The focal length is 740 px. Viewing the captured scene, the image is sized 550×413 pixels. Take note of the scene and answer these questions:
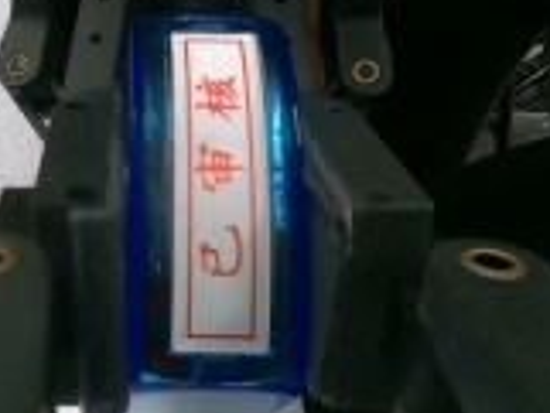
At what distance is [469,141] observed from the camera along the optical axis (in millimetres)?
462

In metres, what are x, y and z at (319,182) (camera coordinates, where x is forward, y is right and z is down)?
(0.101, 0.005, -0.003)

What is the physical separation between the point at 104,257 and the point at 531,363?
0.151 ft

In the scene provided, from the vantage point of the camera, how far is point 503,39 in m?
0.399

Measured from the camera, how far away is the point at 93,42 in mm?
150

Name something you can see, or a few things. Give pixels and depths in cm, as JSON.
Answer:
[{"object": "stamp", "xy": [216, 237], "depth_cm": 10.3}]

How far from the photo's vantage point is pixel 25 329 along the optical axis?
2.64 inches

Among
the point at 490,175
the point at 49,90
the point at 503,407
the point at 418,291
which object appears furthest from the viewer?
the point at 490,175

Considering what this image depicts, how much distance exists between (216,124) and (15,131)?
245mm

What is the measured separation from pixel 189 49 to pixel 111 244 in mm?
39

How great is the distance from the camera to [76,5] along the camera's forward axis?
0.532ft

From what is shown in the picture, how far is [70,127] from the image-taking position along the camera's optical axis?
10.2 cm

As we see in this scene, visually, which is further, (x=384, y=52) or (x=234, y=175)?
(x=384, y=52)

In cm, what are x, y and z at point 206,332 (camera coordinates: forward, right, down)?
(10.1, -1.0, 1.7)

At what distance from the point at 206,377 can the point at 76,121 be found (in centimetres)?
4.0

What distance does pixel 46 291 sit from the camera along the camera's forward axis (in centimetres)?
7.3

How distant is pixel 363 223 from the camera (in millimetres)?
88

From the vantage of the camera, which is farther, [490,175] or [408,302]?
[490,175]
